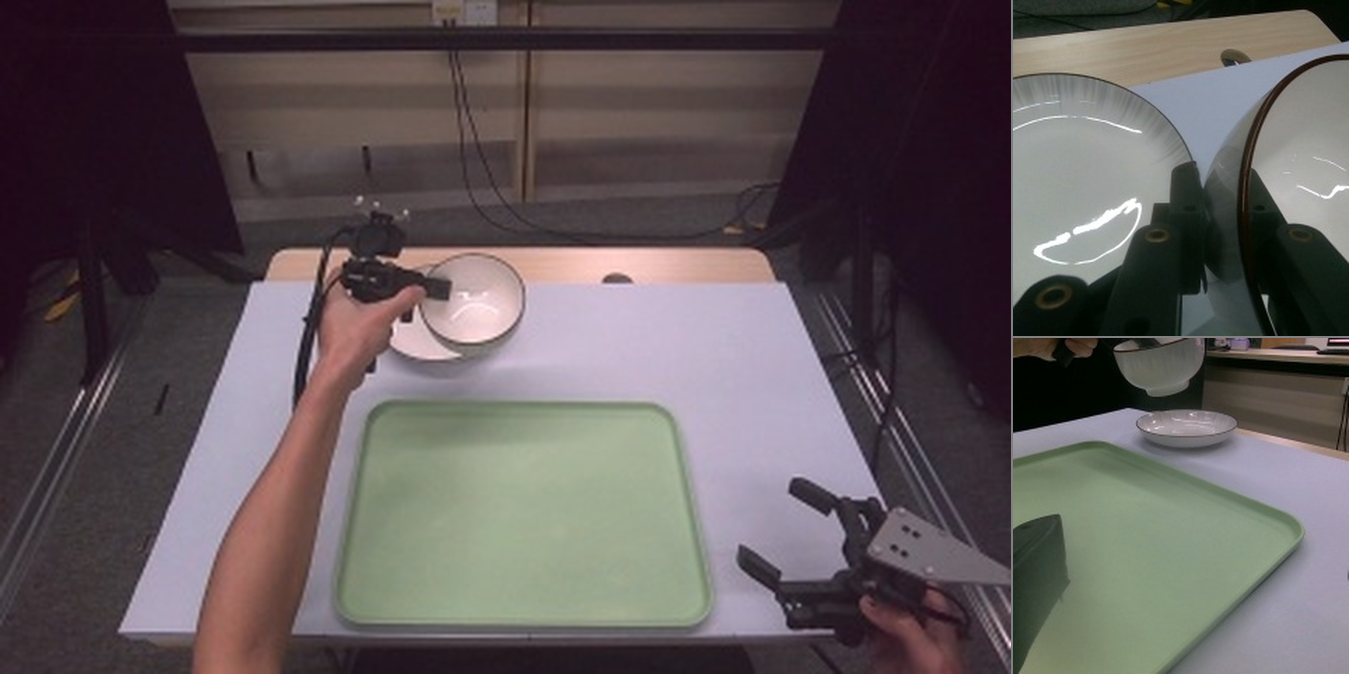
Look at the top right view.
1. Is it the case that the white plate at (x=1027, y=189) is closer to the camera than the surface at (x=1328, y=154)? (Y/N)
N.
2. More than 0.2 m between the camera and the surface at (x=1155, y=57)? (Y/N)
Y.
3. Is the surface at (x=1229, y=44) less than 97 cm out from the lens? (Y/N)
Y.
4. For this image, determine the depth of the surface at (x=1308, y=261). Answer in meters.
0.060
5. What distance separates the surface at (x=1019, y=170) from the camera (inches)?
8.6
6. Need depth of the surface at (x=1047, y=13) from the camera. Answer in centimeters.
125.6
